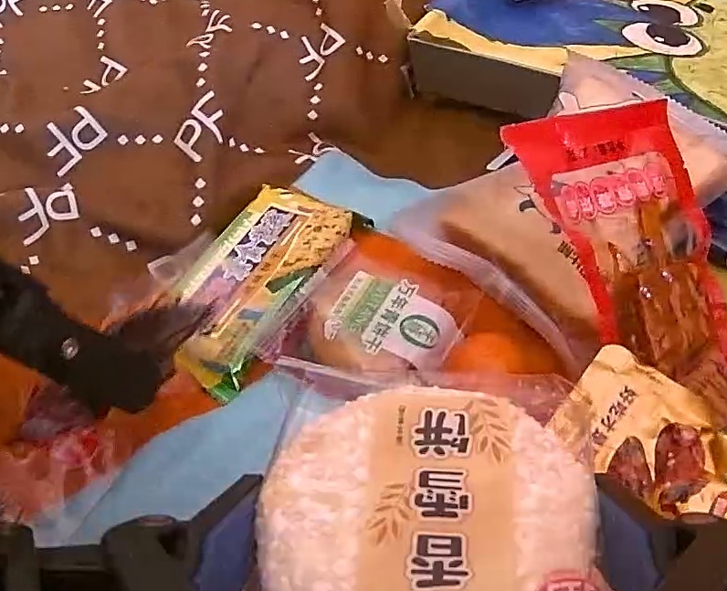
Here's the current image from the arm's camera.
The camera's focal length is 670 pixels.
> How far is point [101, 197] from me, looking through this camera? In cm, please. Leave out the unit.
30.7
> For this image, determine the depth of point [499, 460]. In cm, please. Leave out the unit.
12.5
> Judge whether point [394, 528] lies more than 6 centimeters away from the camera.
yes
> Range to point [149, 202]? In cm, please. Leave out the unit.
31.2
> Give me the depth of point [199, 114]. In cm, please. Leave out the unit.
32.5
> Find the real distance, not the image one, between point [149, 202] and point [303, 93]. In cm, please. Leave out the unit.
11.0
